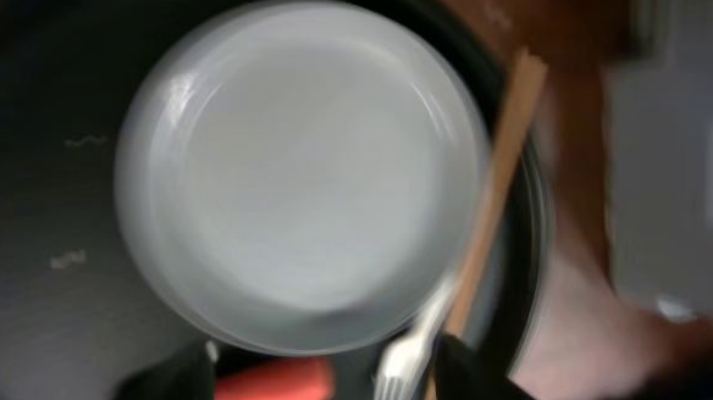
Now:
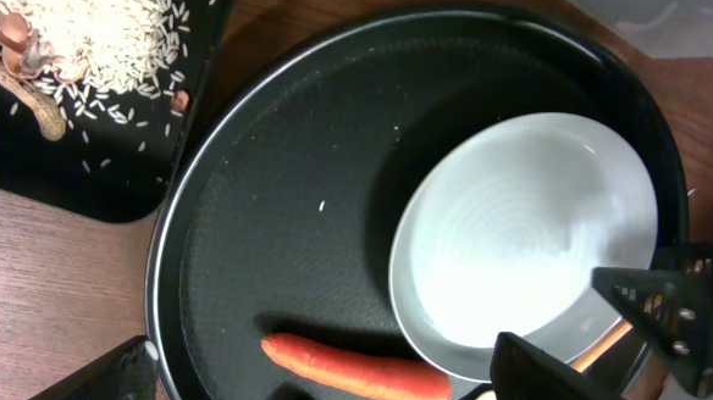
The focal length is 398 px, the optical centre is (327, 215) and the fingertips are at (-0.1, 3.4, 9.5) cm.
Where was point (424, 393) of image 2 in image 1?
[285, 393]
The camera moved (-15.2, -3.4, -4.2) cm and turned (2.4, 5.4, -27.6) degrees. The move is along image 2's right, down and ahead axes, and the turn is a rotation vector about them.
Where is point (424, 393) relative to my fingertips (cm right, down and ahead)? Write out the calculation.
Match in image 1: (285, 393)
Lens distortion: small
Corrected for the turn = (285, 393) rotated by (-2.4, -5.4, 27.6) degrees = (161, 367)
Parallax in x = 161 - 424 = -263 px
Pixels from centre = 161 - 327 = -166 px
Depth = (focal length · move right - pixels from centre · move ahead) / parallax = (398 · (-15.2) - (-166) · (-4.2)) / (-263) = (-6049.6 - 697.2) / (-263) = -6746.8 / (-263) = 25.7 cm
Right of the camera = (x - centre x) · depth / focal length = (424 - 327) · 25.7 / 398 = 6.3 cm
Down from the camera = (y - centre y) · depth / focal length = (393 - 215) · 25.7 / 398 = 11.5 cm
From the fingertips = (right, down, depth) - fingertips = (6.3, 11.5, 25.7) - (-0.1, 3.4, 9.5) = (6.4, 8.1, 16.2) cm
Between the fingers? no
